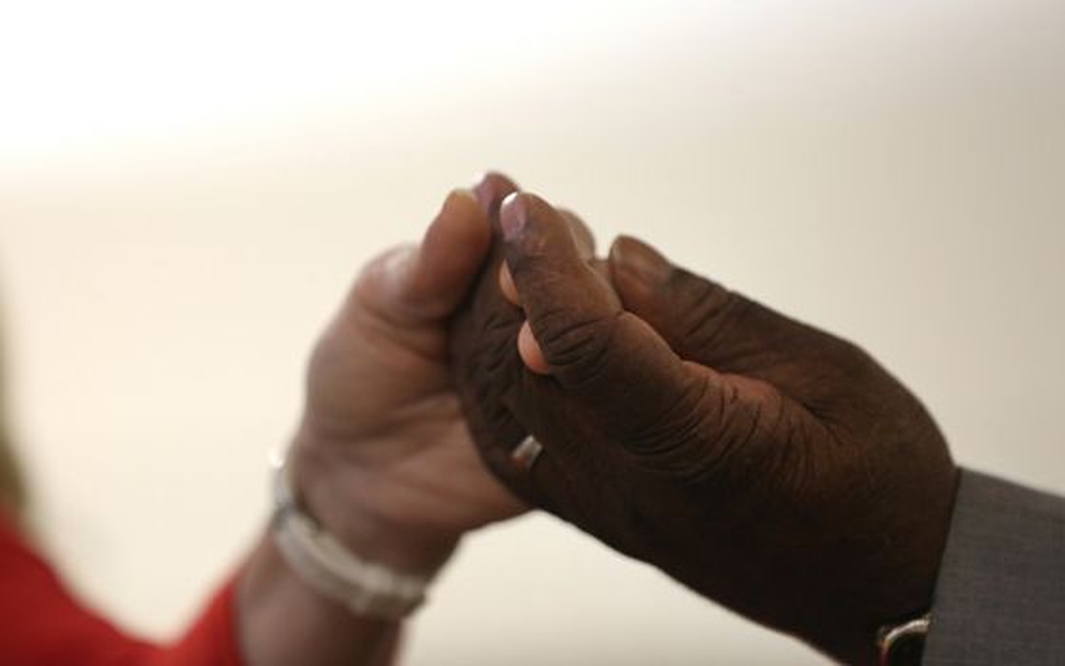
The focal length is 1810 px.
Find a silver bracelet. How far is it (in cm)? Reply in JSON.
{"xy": [337, 560], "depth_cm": 53.0}
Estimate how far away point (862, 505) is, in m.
0.400
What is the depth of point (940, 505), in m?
0.409
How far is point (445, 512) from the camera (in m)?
0.508
